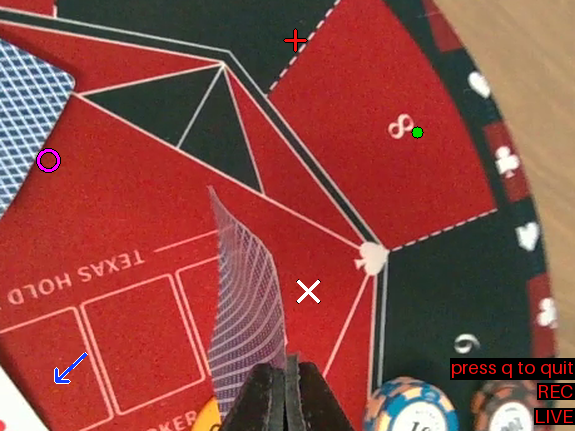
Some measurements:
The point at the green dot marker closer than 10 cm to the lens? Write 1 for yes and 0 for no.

0

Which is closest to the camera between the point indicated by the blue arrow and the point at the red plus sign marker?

point indicated by the blue arrow

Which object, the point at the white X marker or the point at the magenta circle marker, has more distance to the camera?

point at the white X marker

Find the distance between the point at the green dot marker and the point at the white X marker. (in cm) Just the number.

9.4

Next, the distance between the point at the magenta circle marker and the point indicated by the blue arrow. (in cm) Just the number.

8.2

